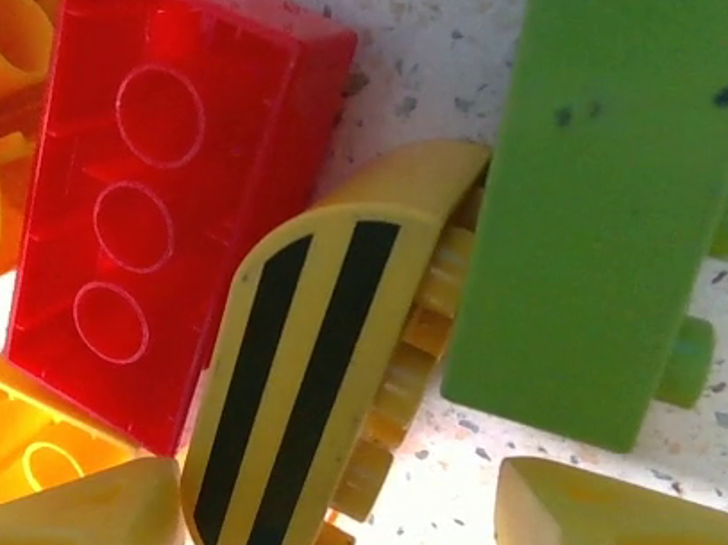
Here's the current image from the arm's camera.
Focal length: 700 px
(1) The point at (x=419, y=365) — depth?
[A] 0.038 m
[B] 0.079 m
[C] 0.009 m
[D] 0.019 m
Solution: B
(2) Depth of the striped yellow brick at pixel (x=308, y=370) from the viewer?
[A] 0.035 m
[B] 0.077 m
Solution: B
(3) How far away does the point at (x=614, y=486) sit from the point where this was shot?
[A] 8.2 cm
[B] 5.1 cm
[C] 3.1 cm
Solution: A
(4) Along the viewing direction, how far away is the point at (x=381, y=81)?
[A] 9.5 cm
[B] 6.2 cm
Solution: A
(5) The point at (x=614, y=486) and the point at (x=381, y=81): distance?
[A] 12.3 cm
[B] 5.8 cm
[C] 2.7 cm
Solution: B
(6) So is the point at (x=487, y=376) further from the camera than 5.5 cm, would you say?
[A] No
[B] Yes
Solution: B
